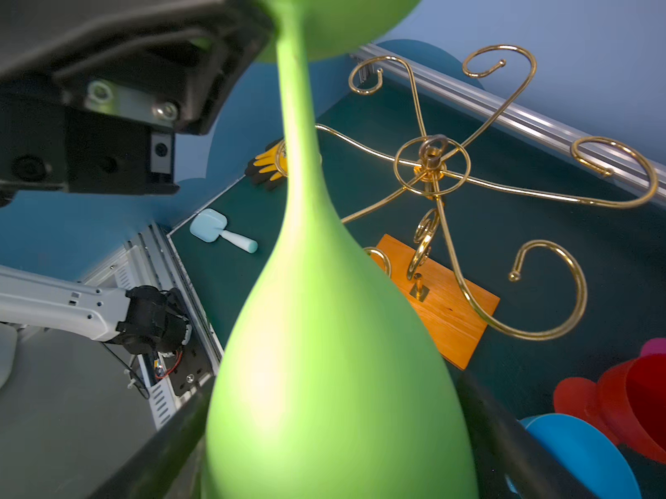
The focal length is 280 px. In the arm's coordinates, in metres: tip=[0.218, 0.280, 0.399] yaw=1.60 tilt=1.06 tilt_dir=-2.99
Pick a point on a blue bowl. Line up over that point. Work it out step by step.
Blue bowl: at (570, 439)
Going straight down, the gripper lands at: (330, 389)
Gap right in the image ≈ 0.167 m
Gap up in the image ≈ -0.023 m
Image right, in the arm's axes = (cos(yaw), sin(yaw)) = (cos(1.60), sin(1.60)) = (-0.029, 1.000)
Image up, in the arm's axes = (-sin(yaw), cos(yaw)) = (-1.000, -0.029)
Move = gap right * image right + gap up * image up = 0.167 * (-0.029, 1.000) + (-0.023) * (-1.000, -0.029) = (0.018, 0.168) m
Goal = tip + move = (0.218, 0.280) + (0.018, 0.168) = (0.236, 0.448) m
Distance to move = sqrt(0.018^2 + 0.168^2) = 0.169 m
Lined up before moving (within 0.02 m)? 0.169 >= 0.02, so no
